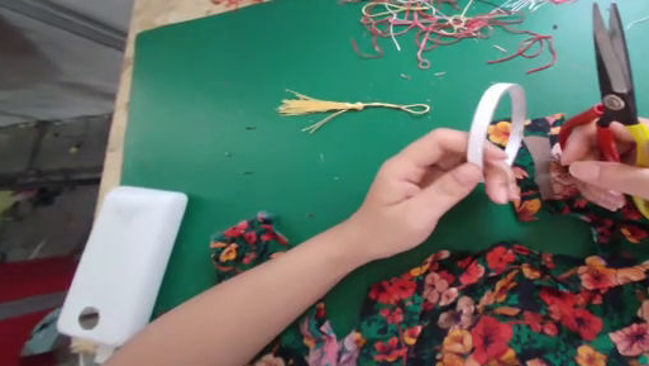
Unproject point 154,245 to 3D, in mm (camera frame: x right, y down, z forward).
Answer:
(-130, 62, 381)

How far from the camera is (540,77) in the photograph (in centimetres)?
27.1

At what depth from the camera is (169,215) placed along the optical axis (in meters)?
0.381

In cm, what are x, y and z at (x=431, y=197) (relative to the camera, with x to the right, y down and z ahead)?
(5.9, 1.1, 22.3)

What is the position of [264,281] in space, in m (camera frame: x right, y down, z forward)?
(-0.035, 0.081, 0.298)

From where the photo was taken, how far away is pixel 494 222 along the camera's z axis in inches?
10.98

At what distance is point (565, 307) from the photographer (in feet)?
0.819

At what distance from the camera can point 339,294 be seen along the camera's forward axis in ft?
1.059

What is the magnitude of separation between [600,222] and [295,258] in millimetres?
200

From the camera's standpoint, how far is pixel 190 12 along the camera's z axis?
428 mm

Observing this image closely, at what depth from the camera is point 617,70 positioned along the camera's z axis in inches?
5.75

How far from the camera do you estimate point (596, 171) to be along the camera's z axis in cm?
18.8

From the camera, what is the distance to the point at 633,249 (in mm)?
232

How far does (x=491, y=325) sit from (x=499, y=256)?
56 mm
